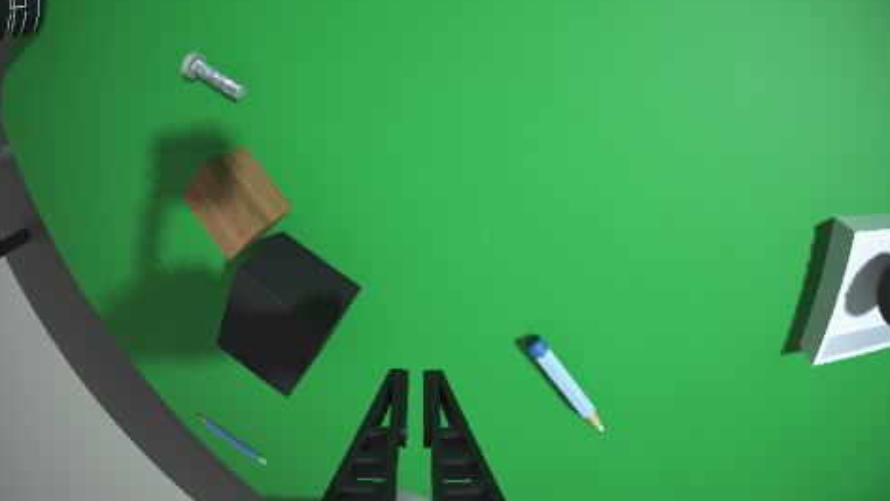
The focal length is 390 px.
- tool-frame up/down offset to the block seen at column 235, row 201 (mm): 35 up
- the bolt L-R distance from jaws (mm): 121 to the left
- EE-frame delta to the pen seen at column 235, row 441 (mm): 207 to the left, then 262 down, then 174 forward
- the pencil seen at column 562, row 379 L/R of the gripper: right
- fingertip-to-box seen at column 284, row 310 distance (mm): 96
- fingertip offset to the spot at column 598, row 267 (mm): 88 to the right, then 5 up, then 70 forward
